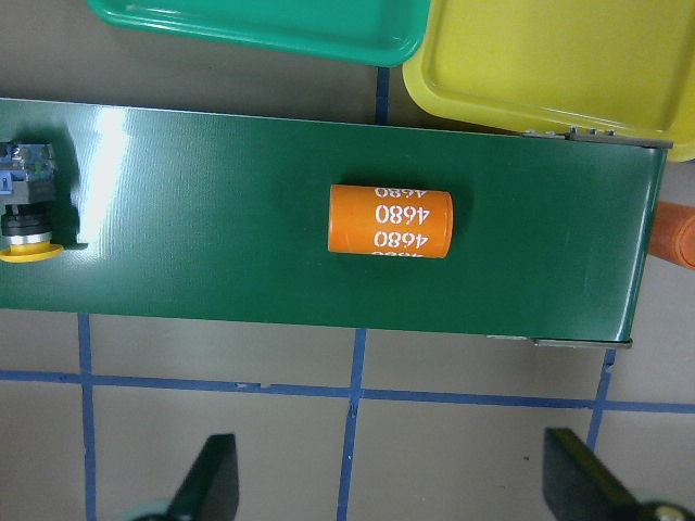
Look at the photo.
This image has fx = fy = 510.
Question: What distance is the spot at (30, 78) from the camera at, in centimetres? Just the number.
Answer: 39.6

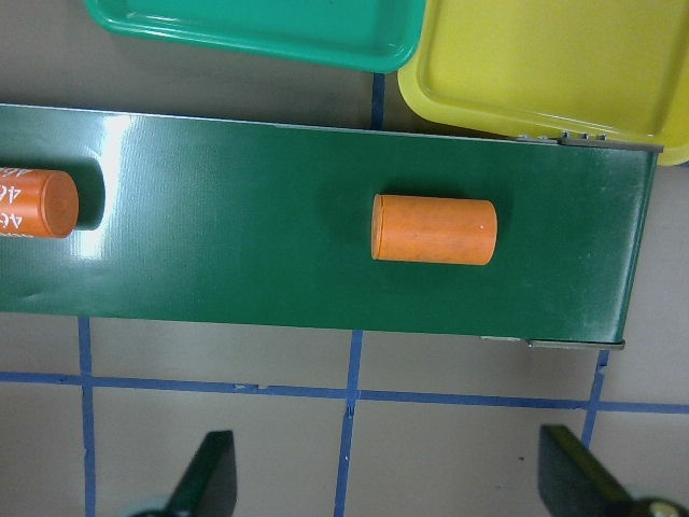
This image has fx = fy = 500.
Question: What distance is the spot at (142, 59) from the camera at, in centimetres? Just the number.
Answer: 39.9

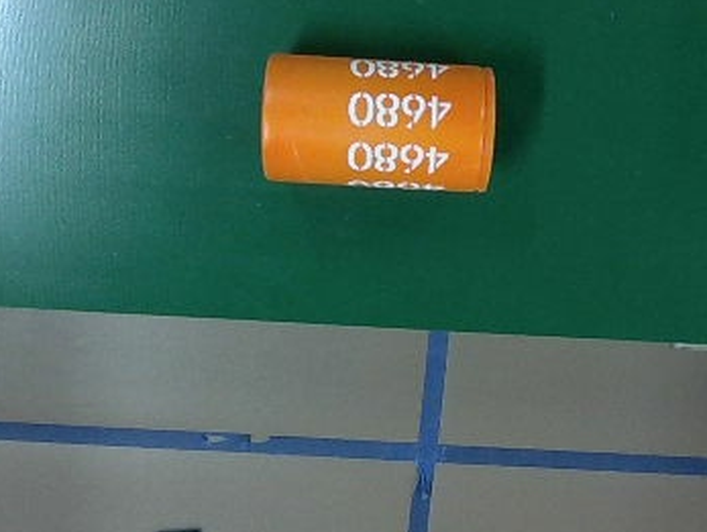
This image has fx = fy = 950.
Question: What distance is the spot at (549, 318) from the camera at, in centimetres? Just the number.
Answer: 37.9

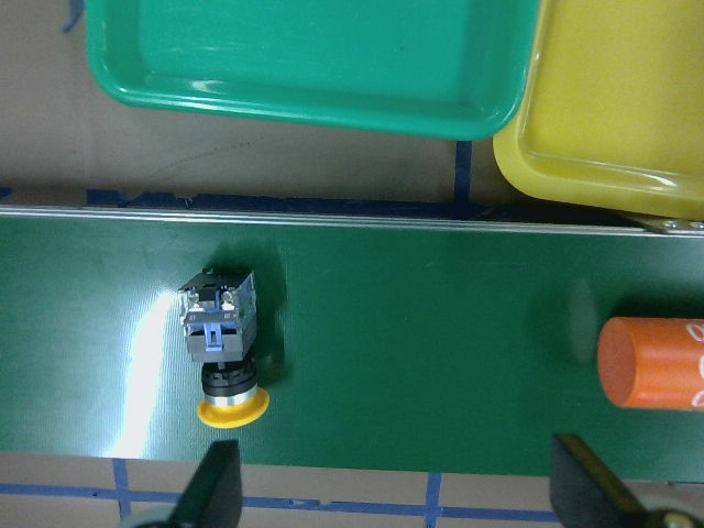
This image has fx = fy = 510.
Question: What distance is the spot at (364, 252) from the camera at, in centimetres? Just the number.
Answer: 27.3

